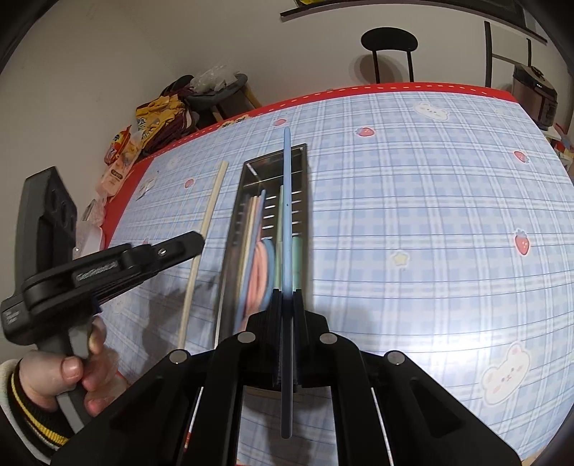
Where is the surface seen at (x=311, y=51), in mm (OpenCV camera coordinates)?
(131, -931, 802)

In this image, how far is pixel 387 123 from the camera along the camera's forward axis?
0.289 meters

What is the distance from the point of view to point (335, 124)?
331 mm

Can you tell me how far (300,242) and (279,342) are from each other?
6.28 inches

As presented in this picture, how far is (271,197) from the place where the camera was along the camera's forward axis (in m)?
0.304

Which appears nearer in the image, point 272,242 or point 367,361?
point 367,361

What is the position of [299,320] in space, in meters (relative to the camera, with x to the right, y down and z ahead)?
(0.006, 0.036, 0.093)

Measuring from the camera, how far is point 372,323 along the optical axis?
181mm

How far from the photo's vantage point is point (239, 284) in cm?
23.5

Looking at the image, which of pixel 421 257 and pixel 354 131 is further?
pixel 354 131

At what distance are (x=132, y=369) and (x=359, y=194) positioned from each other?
447mm

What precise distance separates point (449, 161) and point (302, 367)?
29.4 centimetres

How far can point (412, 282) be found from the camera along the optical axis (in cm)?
18.2

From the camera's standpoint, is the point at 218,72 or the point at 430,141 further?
the point at 218,72

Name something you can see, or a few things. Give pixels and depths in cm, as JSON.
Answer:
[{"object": "blue chopstick", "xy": [286, 215], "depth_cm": 14.6}]

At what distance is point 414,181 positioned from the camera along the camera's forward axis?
0.228 m

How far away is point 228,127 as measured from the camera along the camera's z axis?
0.484 meters

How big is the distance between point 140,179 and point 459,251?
2.657 ft
